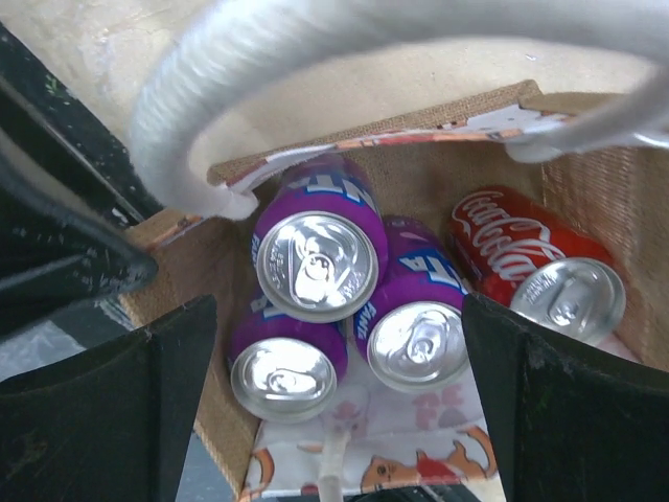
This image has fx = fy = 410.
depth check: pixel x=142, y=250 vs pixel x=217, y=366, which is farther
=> pixel x=217, y=366
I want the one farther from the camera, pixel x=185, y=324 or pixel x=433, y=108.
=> pixel x=433, y=108
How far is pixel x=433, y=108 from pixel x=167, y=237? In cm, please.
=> approx. 18.6 cm
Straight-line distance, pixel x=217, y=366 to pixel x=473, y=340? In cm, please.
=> approx. 12.7 cm
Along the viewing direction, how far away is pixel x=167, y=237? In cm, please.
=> approx. 14.8 cm
